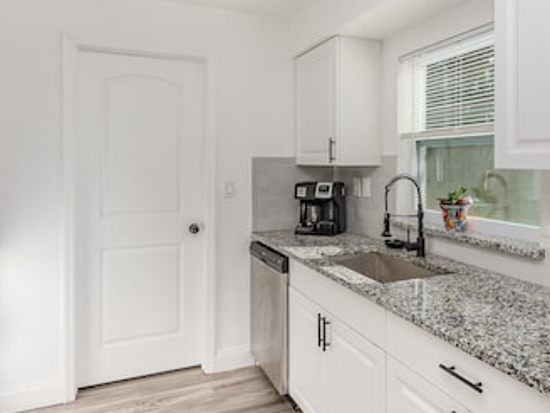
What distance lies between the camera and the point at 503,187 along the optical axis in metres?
2.02

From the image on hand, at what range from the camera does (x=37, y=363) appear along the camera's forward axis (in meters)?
2.77

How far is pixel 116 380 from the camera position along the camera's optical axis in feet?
9.98

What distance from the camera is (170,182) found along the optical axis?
9.85ft

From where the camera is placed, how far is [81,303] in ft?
9.56

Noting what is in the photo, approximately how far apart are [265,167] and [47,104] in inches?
54.6

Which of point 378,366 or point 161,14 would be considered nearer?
point 378,366

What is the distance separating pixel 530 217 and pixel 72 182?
8.04 ft

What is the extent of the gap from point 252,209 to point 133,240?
2.61 ft

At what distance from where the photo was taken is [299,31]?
2979mm

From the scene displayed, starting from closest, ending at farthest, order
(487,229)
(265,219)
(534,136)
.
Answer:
(534,136), (487,229), (265,219)

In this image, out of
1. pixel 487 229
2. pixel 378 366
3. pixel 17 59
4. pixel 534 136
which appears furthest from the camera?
pixel 17 59

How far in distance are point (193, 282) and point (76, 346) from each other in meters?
0.77

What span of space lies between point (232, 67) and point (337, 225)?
1298mm

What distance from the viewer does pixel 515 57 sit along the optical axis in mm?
1399

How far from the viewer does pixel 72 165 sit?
270 cm

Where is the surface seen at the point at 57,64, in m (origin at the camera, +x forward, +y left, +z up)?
(2.65, 1.27, 0.85)

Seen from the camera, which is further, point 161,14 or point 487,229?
point 161,14

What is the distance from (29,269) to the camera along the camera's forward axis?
2702mm

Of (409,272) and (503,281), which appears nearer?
(503,281)

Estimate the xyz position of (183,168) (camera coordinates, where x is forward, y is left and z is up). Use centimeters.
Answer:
(302, 60, 27)

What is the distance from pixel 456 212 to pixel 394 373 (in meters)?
0.94

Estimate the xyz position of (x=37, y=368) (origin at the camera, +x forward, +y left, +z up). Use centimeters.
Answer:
(278, 135, -91)
